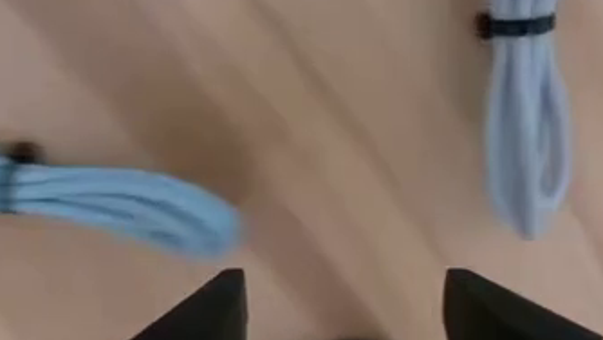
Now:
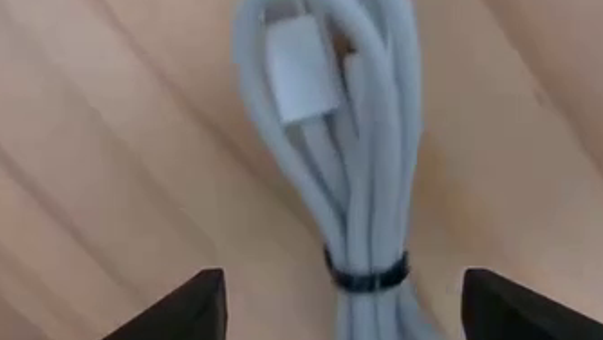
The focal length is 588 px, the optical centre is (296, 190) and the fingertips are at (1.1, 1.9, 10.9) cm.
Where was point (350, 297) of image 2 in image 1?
[510, 41]
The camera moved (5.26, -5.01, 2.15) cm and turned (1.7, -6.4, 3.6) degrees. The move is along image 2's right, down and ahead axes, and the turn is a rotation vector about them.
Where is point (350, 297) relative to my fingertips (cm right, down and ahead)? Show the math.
Same point in image 1: (510, 41)
Lens distortion: small
With the camera's turn undone = (510, 41) rotated by (-1.7, 6.4, -3.6) degrees = (576, 37)
Shift in y = 37 - 297 = -260 px
Pixels from centre = 37 - 190 = -153 px
Depth = (focal length * move down - pixels from centre * move ahead) / shift = (588 * (-5.01) - (-153) * 2.15) / (-260) = (-2945.88 - (-328.95)) / (-260) = -2616.93 / (-260) = 10.1 cm
Right of the camera = (x - centre x) * depth / focal length = (350 - 296) * 10.1 / 588 = 0.9 cm
Down from the camera = (y - centre y) * depth / focal length = (297 - 190) * 10.1 / 588 = 1.8 cm
Offset = (right, down, depth) - fingertips = (0.9, 1.8, 10.1) - (1.1, 1.9, 10.9) = (-0.2, -0.1, -0.8) cm
Would closing now pinch that exact spot? yes
